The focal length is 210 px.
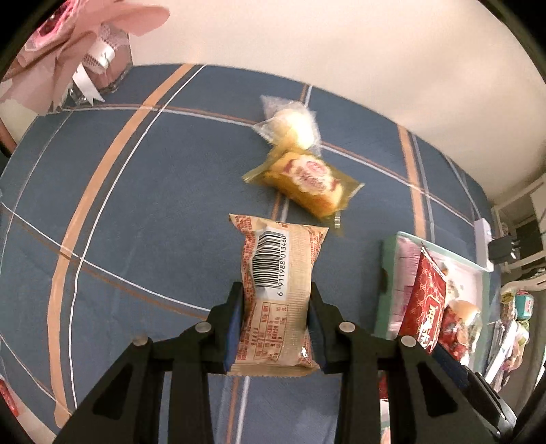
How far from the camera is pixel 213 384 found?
14.9cm

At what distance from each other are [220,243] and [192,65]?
0.356 metres

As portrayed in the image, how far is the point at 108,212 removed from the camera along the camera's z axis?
17.6cm

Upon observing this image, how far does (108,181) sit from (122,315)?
0.153 meters

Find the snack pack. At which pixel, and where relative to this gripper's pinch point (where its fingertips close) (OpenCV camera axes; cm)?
(278,294), offset (0.3, -0.6, -3.1)

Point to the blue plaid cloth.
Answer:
(137, 205)

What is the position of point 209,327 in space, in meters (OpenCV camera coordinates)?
(-0.025, 0.037, 0.075)

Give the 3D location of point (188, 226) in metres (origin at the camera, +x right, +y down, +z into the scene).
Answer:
(-0.081, -0.007, 0.191)

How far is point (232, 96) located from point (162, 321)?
0.307 meters

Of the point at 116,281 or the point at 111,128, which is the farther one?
the point at 111,128

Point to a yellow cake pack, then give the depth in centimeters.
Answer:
(307,181), 18.3 centimeters

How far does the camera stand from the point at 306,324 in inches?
3.87

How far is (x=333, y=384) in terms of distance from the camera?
16.8cm

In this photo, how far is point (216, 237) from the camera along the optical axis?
19.4cm

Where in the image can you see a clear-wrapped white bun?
[293, 125]

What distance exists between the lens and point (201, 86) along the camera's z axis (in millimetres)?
260

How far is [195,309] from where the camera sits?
0.169m

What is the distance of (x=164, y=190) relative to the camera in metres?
0.197

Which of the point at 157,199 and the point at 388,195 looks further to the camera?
the point at 388,195

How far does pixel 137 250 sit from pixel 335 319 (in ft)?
0.604

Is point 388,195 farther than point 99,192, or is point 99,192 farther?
point 388,195
